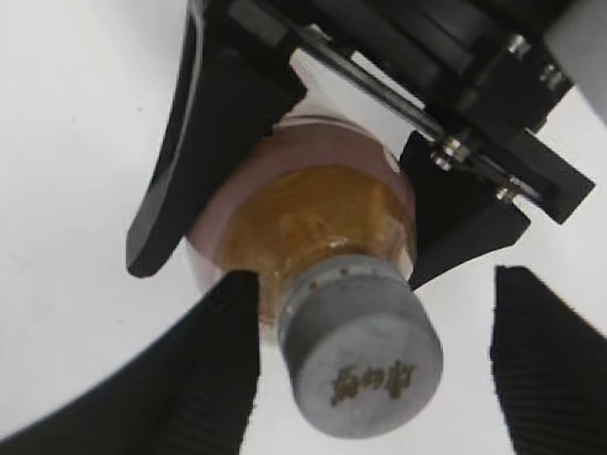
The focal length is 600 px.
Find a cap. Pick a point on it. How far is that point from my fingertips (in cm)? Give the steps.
Where the fingertips would meet: pixel (380, 317), depth ≈ 12.1 cm
Cap: pixel (360, 345), depth ≈ 10.9 cm
Forward = object depth - fingertip depth = 10.9 - 12.1 = -1.2 cm
Right of the fingertips ≈ -0.3 cm
Down from the fingertips ≈ 0.2 cm
Distance = sqrt(forward^2 + right^2 + down^2) = sqrt((-1.2)^2 + (-0.3)^2 + 0.2^2) = 1.3 cm
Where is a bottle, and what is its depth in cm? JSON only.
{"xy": [313, 213], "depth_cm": 14.0}
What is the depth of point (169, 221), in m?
0.15
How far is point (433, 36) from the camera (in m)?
0.13
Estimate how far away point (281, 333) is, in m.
0.12
